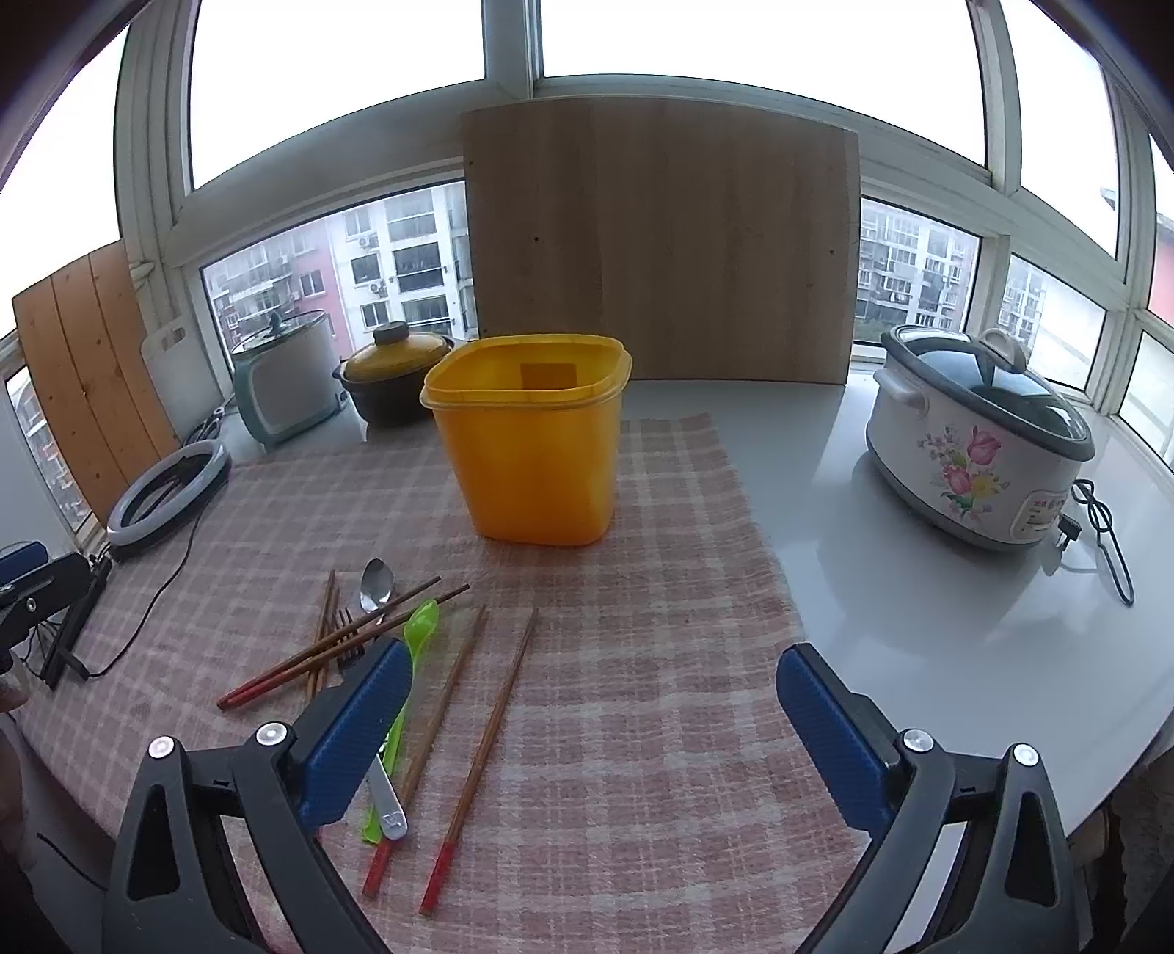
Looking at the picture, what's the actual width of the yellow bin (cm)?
12.9
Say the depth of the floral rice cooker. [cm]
27.5
